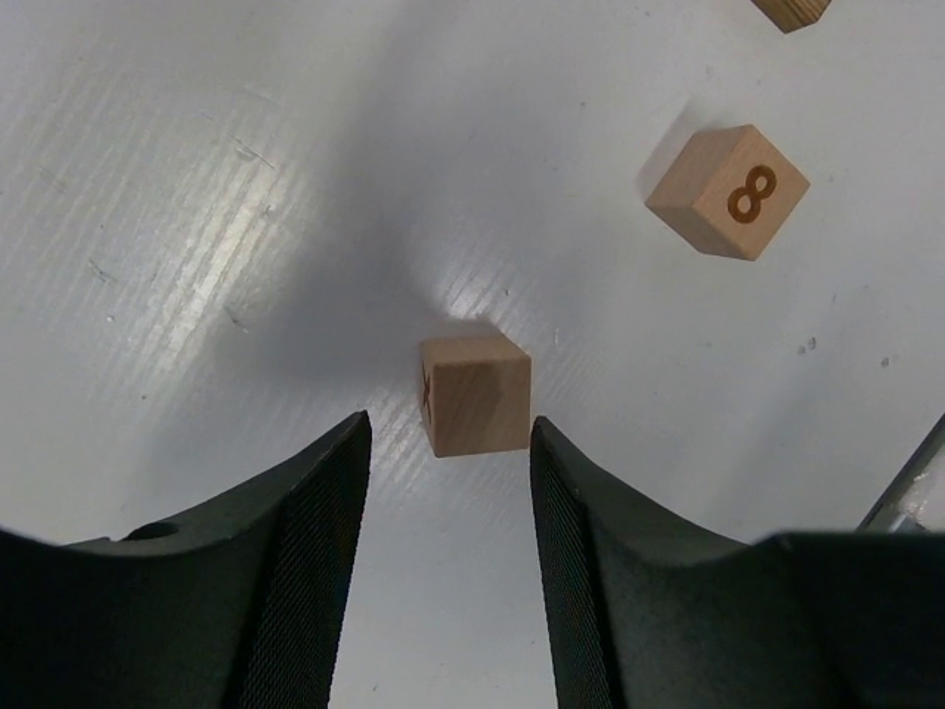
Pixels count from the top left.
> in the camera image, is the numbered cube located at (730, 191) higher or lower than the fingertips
higher
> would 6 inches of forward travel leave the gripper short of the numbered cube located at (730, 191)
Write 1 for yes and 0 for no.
0
